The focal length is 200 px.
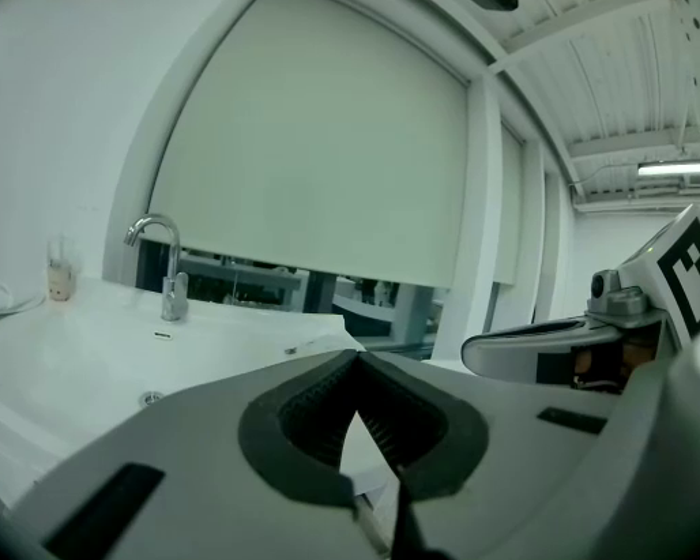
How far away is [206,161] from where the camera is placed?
577mm

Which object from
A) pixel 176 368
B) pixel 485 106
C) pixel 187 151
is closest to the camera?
pixel 176 368

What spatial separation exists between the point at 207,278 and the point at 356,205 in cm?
100.2

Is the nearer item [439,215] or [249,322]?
[249,322]

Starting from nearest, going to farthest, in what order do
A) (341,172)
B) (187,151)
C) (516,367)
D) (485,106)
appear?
(516,367), (187,151), (341,172), (485,106)

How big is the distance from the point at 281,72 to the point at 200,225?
0.73 meters

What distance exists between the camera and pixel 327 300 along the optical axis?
0.92 meters

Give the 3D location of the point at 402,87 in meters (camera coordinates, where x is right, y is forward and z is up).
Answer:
(0.298, 0.832, 1.065)

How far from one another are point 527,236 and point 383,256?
1.69m

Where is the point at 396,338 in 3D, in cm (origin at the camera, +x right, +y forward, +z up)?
(37.2, 161.7, -47.4)

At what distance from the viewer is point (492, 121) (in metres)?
1.00

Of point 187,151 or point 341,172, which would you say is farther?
point 341,172

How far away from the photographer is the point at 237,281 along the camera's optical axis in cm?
121.8

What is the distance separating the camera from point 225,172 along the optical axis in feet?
2.02

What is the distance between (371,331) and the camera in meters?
1.67

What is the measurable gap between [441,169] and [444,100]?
0.54 metres

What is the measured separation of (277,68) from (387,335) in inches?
74.89

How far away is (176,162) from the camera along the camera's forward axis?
0.53m

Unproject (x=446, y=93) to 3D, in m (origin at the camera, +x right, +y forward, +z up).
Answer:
(0.662, 0.970, 1.246)

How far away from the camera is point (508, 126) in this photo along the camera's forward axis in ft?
4.37

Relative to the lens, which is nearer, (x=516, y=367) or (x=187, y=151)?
(x=516, y=367)

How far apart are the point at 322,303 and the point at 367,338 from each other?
0.79 meters

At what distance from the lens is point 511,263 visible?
1.59 metres
